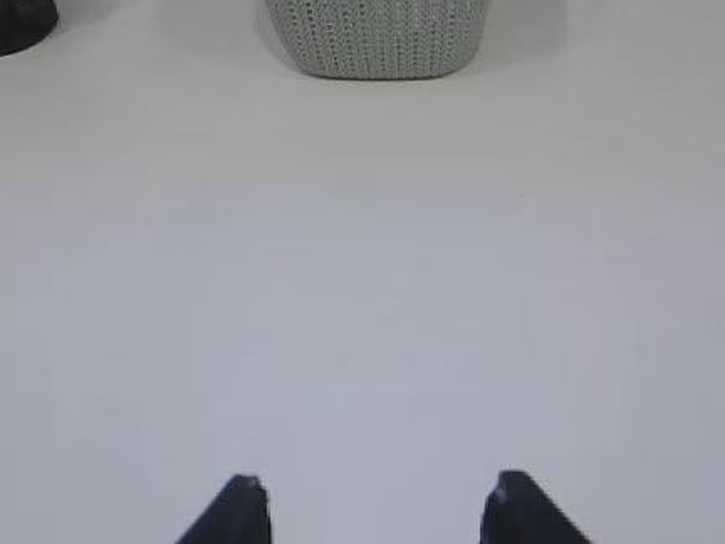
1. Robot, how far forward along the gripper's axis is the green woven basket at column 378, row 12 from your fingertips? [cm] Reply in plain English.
Projected onto the approach axis, the distance from the fingertips to the green woven basket at column 378, row 12 comes to 41.5cm.
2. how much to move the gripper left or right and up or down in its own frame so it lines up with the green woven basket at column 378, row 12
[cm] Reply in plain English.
The alignment correction needed for the green woven basket at column 378, row 12 in the end effector's frame is 1.2cm right and 3.9cm up.
